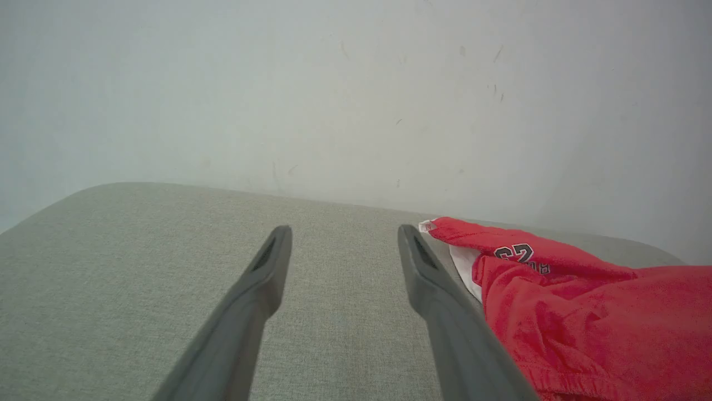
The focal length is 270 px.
[request] Which has more distance from the camera: the spot at (593, 223) or the spot at (47, 236)?
[reply] spot at (593, 223)
[request] How far from the spot at (593, 223) is the spot at (265, 106), in centimeters? Digits only.
[reply] 78.9
[request] If you measured from the camera, would the spot at (157, 267) or the spot at (72, 83) be closer?
[reply] spot at (157, 267)
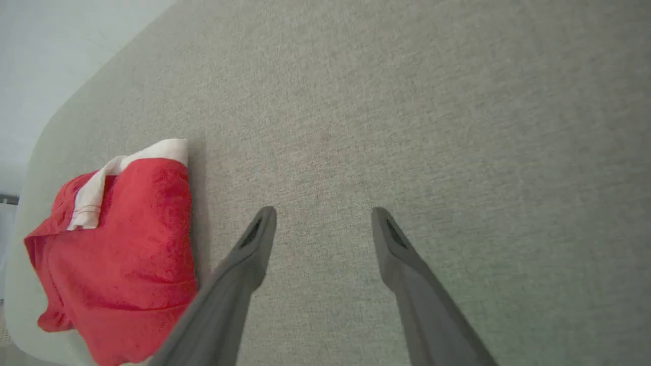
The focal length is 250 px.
[request] Which has more distance from the camera: the spot at (421, 179) or the spot at (109, 249)?
[reply] spot at (109, 249)
[request] How far from the spot at (109, 249) is the spot at (457, 209), in centimeters? Digits only.
[reply] 23.1
[request] If you measured from the camera, would the spot at (160, 157) or the spot at (510, 335) be closer?
[reply] spot at (510, 335)
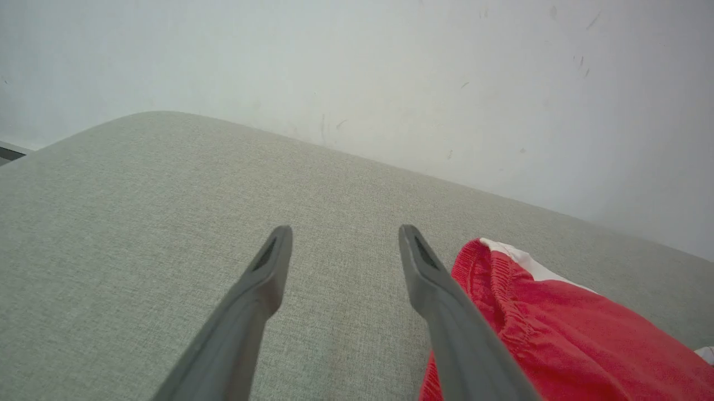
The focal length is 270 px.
[request] Which has more distance from the camera: the spot at (399, 191) or the spot at (101, 357)?
[reply] spot at (399, 191)
[request] How far from the spot at (587, 248) is the spot at (64, 311), in centimeters? Digits only.
[reply] 49.2
[request] If you measured from the camera, would the spot at (197, 132) or the spot at (64, 311) be closer?
[reply] spot at (64, 311)
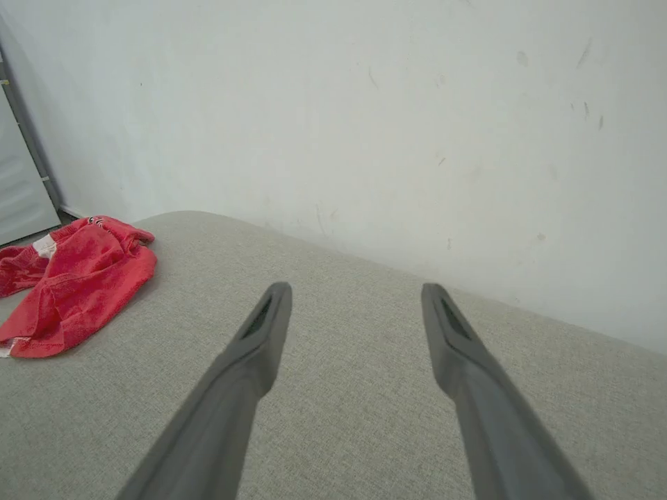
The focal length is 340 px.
[request] Which has more distance from the camera: the spot at (144, 299) or the spot at (26, 105)?
[reply] spot at (26, 105)
[request] How far from the spot at (26, 105) is the spot at (589, 71), in centimeters? Digits only.
[reply] 185.5
[request] If you measured from the camera, would the spot at (656, 213) or the spot at (102, 389) be closer?
[reply] spot at (102, 389)
